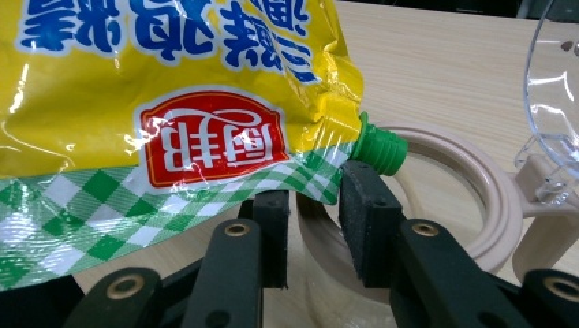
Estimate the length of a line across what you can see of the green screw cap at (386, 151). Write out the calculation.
Physical size ~ 1.7 cm
Edges: (360, 136), (403, 161)
Size in the image = sqrt((403 - 360)**2 + (161 - 136)**2) = 50 px
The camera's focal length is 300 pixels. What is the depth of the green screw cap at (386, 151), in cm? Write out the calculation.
Distance from the camera = focal length * physical size / size in the image = 300 * 1.7 / 50 = 10.2 cm
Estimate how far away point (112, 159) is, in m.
0.082
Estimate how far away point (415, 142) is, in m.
0.136
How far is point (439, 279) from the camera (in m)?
0.056
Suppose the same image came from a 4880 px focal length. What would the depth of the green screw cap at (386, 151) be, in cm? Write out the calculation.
Distance from the camera = focal length * physical size / size in the image = 4880 * 1.7 / 50 = 165.9 cm
